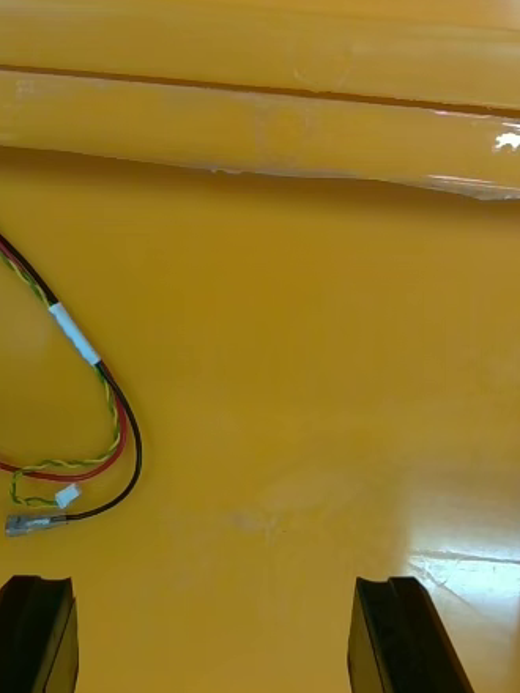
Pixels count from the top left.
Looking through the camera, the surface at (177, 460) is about 8.9 in away.
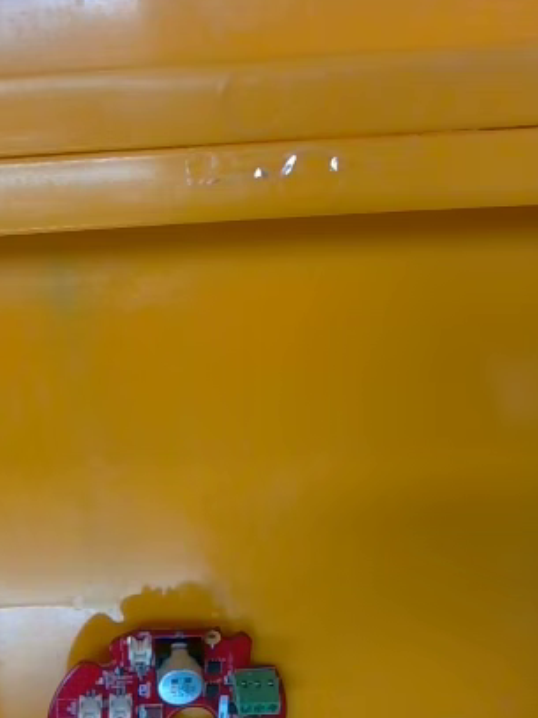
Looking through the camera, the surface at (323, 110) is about 5.6 in away.
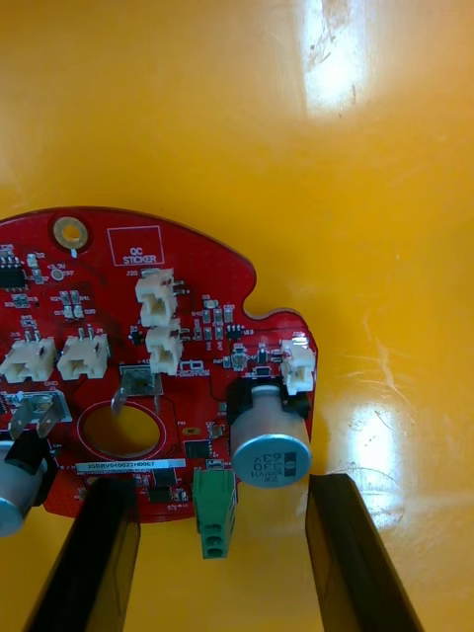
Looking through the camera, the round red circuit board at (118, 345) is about 3.1 in away.
